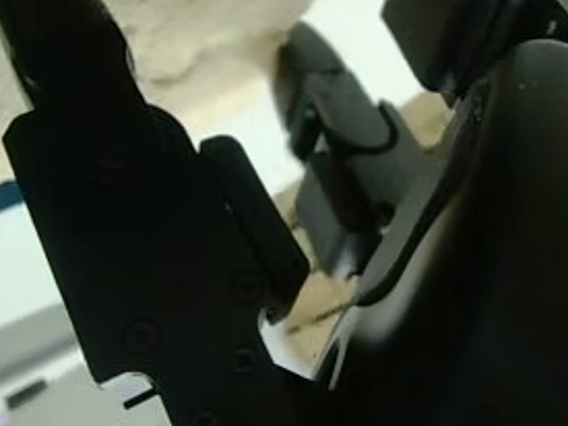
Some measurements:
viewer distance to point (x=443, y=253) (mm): 60
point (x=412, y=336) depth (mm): 57
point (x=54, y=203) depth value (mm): 75
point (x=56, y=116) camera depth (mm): 79
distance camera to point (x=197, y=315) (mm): 72
